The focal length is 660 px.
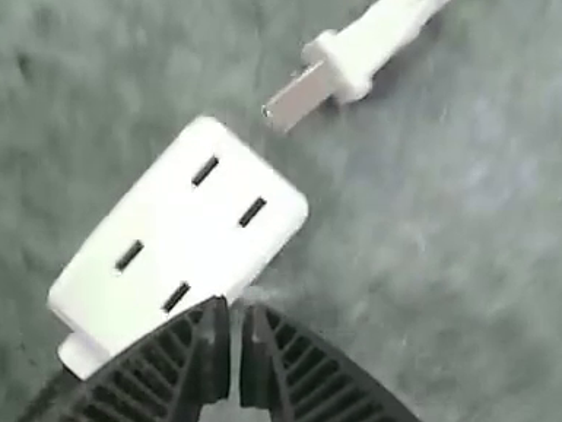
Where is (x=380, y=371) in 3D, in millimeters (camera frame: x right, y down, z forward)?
(22, 36, 145)

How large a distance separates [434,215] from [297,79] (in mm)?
43

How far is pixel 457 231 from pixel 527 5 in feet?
0.175

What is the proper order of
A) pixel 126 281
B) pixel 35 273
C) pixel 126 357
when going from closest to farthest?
1. pixel 126 357
2. pixel 126 281
3. pixel 35 273

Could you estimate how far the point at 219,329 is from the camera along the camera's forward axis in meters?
0.114

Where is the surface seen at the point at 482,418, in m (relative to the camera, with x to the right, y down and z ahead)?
(0.044, 0.046, 0.145)

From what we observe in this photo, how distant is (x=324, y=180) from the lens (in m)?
0.147

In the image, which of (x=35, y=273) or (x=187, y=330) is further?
(x=35, y=273)

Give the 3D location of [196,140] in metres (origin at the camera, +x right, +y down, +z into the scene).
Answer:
(-0.017, -0.014, 0.129)

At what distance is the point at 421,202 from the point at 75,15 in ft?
0.289

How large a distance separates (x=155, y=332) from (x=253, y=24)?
75mm

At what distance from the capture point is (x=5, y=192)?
0.482 ft

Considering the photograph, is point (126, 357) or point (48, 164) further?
point (48, 164)

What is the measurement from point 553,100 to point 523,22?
1.9 cm

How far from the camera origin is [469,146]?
0.147 m

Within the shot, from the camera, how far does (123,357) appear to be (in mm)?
104

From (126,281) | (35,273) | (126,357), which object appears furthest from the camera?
(35,273)

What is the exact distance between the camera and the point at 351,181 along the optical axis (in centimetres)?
14.7

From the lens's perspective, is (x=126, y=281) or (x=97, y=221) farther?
(x=97, y=221)

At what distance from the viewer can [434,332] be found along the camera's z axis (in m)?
0.145

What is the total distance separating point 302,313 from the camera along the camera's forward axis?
14.6 cm

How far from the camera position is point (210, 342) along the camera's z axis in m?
0.111

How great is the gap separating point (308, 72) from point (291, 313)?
0.172 feet
